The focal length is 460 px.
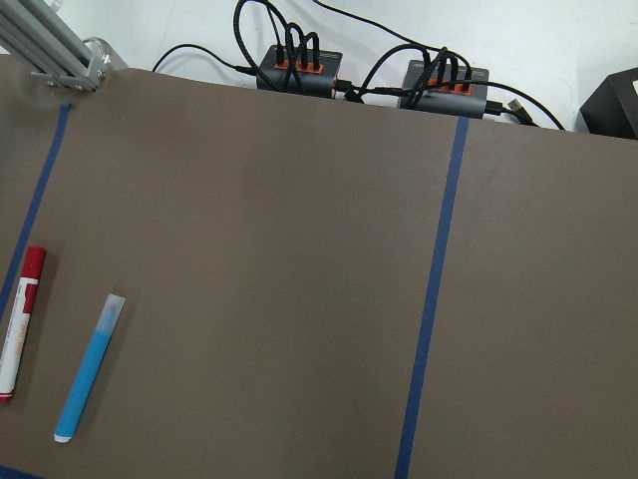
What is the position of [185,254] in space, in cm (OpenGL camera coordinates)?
(-12.7, -1.6, -43.7)

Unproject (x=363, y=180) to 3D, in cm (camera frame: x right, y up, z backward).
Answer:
(4.2, 5.5, -43.5)

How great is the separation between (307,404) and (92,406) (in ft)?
0.644

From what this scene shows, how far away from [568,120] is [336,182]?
0.987 feet

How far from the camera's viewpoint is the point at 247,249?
1.416ft

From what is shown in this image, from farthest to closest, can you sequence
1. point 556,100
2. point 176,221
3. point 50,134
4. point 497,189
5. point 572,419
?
point 556,100
point 50,134
point 176,221
point 497,189
point 572,419

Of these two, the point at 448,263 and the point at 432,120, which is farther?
the point at 432,120

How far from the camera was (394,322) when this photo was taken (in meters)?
0.402

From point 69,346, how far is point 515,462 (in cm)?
40.4

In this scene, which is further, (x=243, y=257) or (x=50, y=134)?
(x=50, y=134)

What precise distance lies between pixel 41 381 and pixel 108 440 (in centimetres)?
8.6

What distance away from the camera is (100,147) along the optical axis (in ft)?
1.551

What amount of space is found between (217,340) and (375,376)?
0.144 metres

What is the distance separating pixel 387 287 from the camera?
1.345 feet

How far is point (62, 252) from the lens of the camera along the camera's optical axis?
45.2cm

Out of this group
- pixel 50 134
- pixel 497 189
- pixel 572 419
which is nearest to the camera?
pixel 572 419

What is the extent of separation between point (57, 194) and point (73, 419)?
22.0 centimetres

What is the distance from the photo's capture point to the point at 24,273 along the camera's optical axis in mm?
439

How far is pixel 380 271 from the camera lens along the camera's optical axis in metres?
0.414

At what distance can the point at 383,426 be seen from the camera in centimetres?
38.4

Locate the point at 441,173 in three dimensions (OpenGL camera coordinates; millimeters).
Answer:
(113, 60, -428)

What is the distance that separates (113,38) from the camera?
63.0 cm

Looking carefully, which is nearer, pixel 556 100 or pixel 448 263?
pixel 448 263
